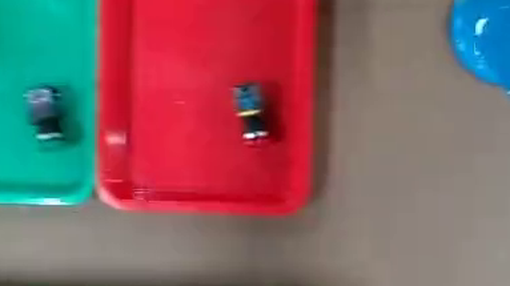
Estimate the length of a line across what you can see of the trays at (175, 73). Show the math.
Physical span ≈ 26.5 cm
Edge pixels: (99, 72), (316, 76)
Span in the image = √((316 − 99)² + (76 − 72)²) = 217 px
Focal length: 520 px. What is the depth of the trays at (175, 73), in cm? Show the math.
Distance = focal length × physical span ÷ span in the image = 520 × 26.5 ÷ 217 = 63.5 cm
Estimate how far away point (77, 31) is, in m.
0.654
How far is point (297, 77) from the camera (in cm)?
61.9
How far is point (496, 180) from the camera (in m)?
0.638
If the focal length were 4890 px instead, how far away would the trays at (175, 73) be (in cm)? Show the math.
Distance = focal length × physical span ÷ span in the image = 4890 × 26.5 ÷ 217 = 597.2 cm
